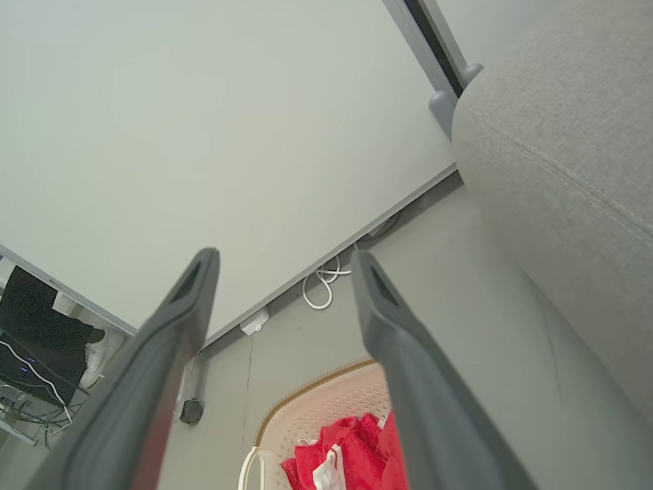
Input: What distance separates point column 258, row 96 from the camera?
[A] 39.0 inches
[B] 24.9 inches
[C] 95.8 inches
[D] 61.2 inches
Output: [B]
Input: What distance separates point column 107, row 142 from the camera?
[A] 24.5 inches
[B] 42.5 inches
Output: [A]
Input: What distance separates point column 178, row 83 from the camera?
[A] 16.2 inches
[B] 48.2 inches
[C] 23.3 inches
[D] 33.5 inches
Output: [C]
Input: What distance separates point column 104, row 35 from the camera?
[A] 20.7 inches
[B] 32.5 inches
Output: [A]
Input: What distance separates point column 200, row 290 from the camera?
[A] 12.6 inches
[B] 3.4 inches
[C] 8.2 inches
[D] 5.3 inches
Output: [B]
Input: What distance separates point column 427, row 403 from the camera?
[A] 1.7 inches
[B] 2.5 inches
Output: [B]
